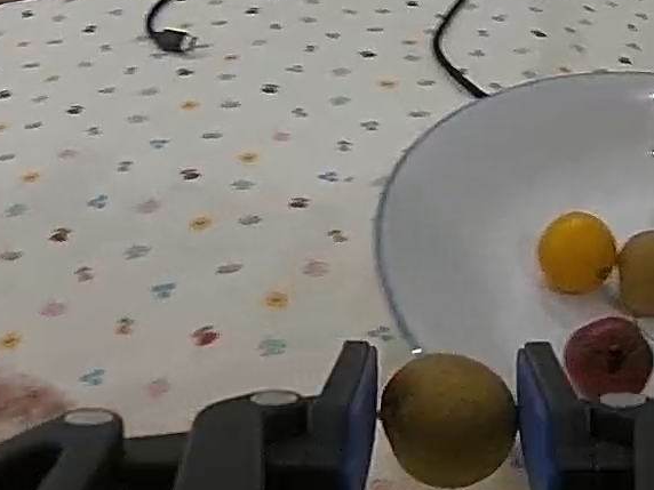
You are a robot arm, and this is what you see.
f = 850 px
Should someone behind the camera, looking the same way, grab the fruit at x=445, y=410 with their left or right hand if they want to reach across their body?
left
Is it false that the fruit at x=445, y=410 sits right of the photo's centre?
no
